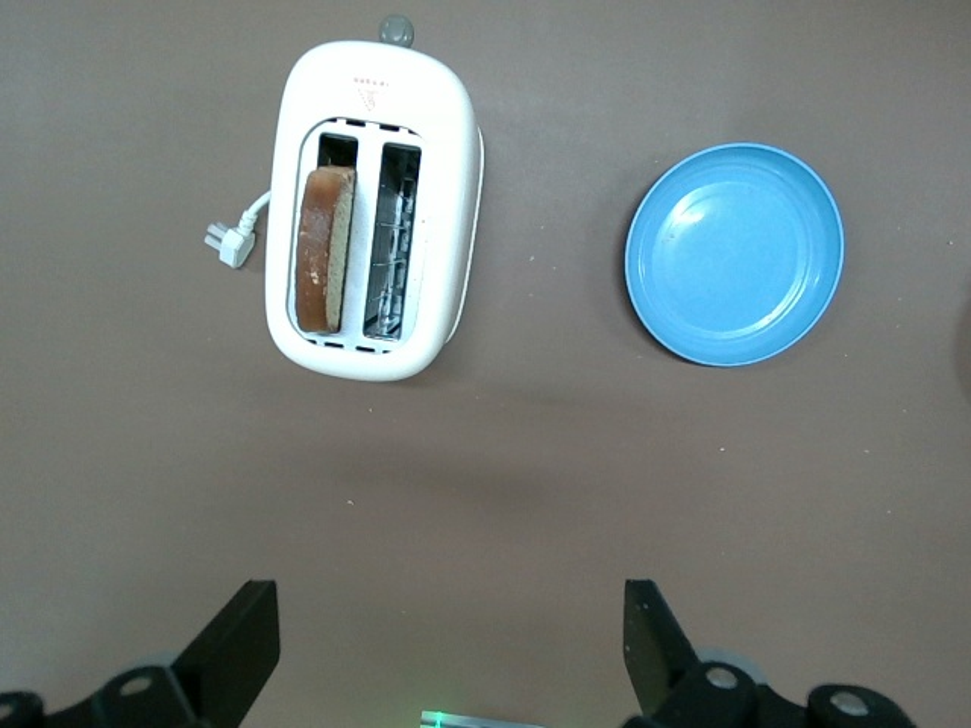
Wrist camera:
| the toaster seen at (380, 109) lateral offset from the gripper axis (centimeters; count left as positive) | 6 |
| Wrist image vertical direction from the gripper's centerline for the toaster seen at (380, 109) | up |
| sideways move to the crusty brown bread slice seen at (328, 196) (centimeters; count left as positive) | 8 |
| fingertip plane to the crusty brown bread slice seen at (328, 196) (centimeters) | 19 |
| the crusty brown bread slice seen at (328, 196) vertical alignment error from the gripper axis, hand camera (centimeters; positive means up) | 15 |
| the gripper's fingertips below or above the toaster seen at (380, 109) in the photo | below |
